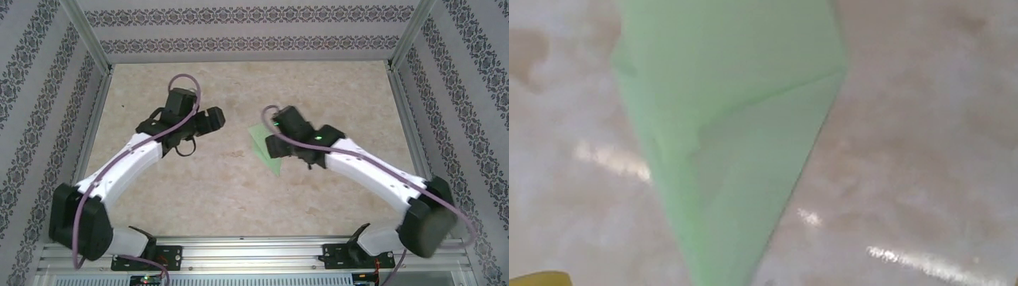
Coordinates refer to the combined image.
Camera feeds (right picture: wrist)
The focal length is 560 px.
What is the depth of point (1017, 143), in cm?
26.0
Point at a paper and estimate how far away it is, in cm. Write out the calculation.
Location: (722, 98)
Edge pixels: (630, 118), (844, 64)
Size in the image = √((844 - 630)² + (118 - 64)²) = 221 px
True size ≈ 10.2 cm
Distance from the camera = focal length × true size / size in the image = 560 × 10.2 / 221 = 25.8 cm
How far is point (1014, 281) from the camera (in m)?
0.248
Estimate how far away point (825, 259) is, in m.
0.246
